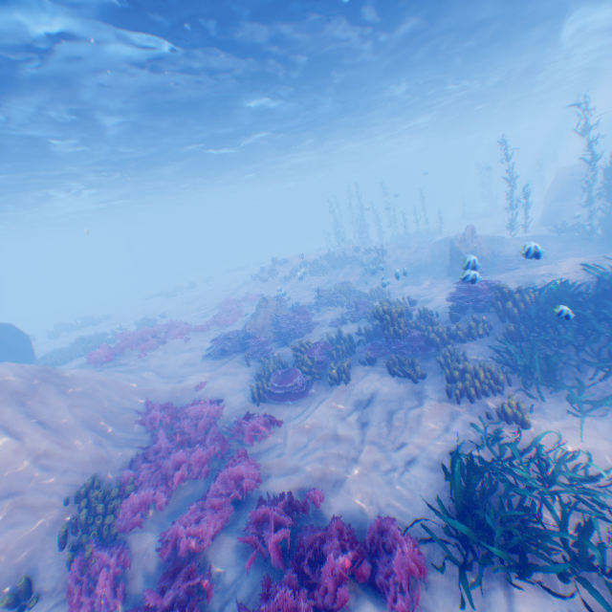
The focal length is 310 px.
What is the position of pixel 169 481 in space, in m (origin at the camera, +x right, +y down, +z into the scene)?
(-3.42, 4.40, 7.68)

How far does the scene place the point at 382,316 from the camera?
10242 mm

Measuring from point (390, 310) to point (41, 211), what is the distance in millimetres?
42072

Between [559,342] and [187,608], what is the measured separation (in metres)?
10.0

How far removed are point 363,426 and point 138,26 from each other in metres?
14.5

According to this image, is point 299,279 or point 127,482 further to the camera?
point 299,279

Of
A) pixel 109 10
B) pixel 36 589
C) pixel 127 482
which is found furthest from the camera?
pixel 109 10

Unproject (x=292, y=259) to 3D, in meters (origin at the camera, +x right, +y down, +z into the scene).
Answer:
(-1.33, -4.46, 29.44)

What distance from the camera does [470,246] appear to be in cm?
1769

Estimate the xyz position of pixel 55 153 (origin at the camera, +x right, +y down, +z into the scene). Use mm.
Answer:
(-15475, -9439, 18938)

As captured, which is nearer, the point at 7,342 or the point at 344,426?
the point at 344,426

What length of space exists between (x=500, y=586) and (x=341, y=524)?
7.79 feet

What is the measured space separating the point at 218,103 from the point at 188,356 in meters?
14.2

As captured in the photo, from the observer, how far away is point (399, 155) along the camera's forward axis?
193 ft

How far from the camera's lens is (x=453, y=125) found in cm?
4119

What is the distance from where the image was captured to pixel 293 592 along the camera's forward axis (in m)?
4.45

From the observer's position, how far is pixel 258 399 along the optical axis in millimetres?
10750

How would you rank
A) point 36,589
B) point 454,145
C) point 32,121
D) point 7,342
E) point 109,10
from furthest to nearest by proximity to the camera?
point 454,145 → point 7,342 → point 32,121 → point 109,10 → point 36,589

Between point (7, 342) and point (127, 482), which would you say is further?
point (7, 342)

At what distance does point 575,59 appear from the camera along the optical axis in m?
24.8

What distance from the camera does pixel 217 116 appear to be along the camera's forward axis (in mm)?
19062

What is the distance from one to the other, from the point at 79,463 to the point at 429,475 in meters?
8.44

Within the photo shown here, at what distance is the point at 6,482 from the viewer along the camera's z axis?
21.9 ft
